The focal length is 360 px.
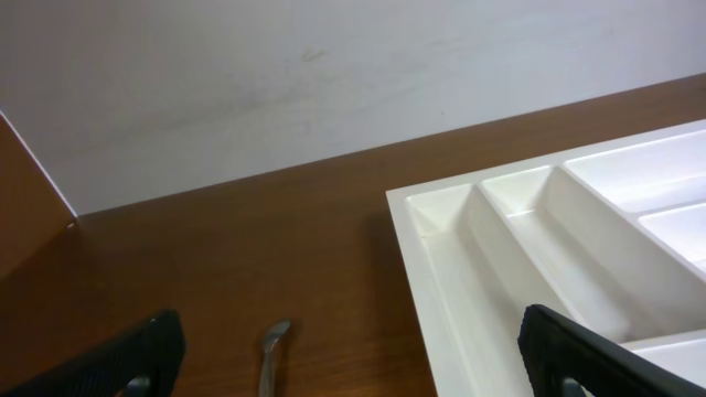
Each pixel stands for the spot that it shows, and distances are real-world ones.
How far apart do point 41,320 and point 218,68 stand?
39.9cm

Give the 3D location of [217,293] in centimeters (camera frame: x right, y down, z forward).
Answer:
(-14.7, 10.1, 38.3)

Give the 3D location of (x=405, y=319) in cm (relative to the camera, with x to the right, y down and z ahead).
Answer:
(4.3, 10.1, 30.0)

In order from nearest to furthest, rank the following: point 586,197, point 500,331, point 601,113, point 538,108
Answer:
point 500,331 → point 586,197 → point 601,113 → point 538,108

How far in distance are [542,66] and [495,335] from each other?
18.39 inches

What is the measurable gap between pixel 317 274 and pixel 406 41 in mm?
377

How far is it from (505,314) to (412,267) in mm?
85

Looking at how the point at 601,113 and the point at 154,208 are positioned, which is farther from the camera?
the point at 154,208

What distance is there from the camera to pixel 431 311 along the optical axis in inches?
9.55

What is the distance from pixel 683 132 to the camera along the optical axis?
35.1 centimetres

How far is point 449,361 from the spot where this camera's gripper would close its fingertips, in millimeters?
140

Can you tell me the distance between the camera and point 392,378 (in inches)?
10.19

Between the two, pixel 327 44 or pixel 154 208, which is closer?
pixel 327 44

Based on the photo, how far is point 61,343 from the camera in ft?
1.226

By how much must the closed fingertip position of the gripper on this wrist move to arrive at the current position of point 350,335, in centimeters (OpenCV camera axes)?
(-0.3, 8.0, 20.4)

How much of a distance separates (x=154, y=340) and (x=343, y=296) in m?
0.265

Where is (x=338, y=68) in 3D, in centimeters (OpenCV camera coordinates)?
(-2.6, -20.3, 55.5)

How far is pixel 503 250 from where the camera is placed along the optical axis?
1.020 ft

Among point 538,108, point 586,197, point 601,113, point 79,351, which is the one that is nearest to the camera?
point 586,197

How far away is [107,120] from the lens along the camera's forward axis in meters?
0.574

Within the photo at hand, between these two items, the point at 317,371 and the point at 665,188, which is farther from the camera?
the point at 665,188

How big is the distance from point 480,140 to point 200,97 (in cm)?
44.2

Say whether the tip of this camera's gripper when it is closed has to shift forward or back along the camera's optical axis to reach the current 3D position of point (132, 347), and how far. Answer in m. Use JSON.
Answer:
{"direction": "back", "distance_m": 0.021}

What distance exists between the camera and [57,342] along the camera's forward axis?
375mm

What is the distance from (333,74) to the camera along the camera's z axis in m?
0.558

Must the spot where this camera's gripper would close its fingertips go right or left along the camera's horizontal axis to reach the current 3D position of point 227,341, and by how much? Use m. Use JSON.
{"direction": "left", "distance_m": 0.114}

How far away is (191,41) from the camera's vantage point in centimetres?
52.7
